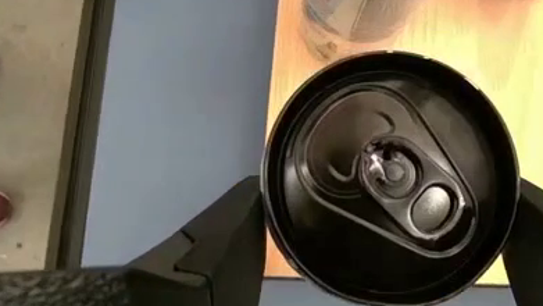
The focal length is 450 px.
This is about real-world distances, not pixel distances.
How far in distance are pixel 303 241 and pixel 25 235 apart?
1065mm

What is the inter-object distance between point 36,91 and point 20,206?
0.809 feet

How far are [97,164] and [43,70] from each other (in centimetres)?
88.8

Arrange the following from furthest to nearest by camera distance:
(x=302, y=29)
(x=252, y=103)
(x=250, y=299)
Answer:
(x=252, y=103) → (x=302, y=29) → (x=250, y=299)

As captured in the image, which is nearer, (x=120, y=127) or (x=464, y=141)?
(x=464, y=141)

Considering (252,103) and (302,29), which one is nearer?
(302,29)

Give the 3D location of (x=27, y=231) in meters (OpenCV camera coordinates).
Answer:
(-0.496, 0.158, 1.027)

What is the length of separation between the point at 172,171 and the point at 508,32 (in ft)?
0.75

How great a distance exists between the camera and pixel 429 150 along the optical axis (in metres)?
0.10

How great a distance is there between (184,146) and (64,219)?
7.7 cm

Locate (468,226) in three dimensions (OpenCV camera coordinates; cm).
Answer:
(4.2, 1.6, 9.1)

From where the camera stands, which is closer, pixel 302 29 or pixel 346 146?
pixel 346 146

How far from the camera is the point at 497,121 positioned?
92mm

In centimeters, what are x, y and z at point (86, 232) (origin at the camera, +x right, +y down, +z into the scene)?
(-10.5, 4.6, 28.4)

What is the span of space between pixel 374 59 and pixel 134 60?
0.751ft

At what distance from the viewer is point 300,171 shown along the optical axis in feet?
0.33

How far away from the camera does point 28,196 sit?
1034 mm

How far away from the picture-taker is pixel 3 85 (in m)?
1.06

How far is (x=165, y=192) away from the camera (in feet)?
0.95

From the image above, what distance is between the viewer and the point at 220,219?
0.08m

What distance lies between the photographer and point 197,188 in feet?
0.94

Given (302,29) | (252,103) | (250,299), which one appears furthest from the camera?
(252,103)

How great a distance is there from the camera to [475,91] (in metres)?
0.09
